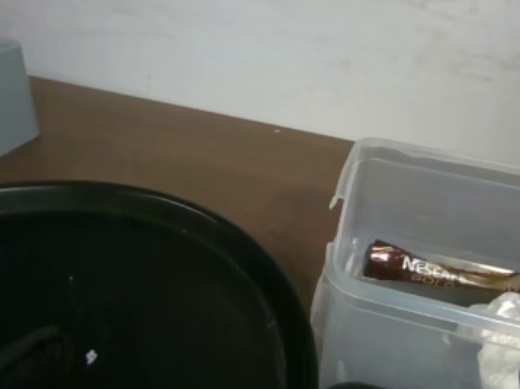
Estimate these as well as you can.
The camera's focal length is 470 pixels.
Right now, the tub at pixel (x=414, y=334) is 14.1 centimetres from the gripper tips.
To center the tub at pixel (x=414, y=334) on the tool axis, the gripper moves 5.6 centimetres to the right and 8.5 centimetres down.
